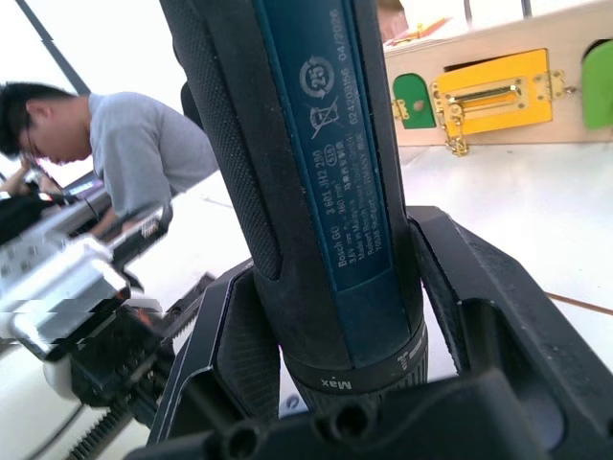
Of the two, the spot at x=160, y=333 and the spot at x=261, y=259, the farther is the spot at x=160, y=333.
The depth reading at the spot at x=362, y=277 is 7.0cm.
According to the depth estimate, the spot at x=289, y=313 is 7.4cm from the camera.
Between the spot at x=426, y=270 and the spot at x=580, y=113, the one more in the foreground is the spot at x=426, y=270.
